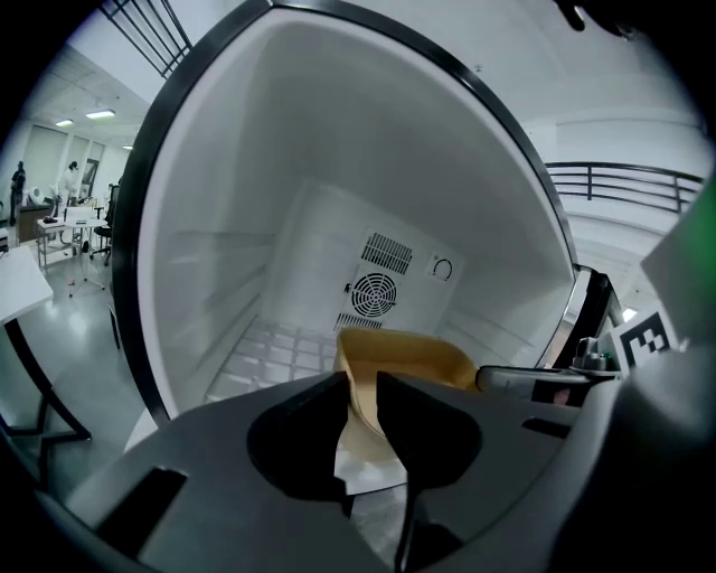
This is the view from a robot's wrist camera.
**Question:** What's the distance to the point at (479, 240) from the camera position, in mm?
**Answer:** 223 mm

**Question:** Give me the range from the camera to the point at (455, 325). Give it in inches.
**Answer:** 12.1 in

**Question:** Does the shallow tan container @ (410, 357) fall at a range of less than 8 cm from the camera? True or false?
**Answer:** False

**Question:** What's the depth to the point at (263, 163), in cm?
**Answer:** 8.9 cm

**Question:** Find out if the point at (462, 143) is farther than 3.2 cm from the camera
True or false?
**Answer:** True

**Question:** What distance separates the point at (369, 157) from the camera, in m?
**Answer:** 0.136 m

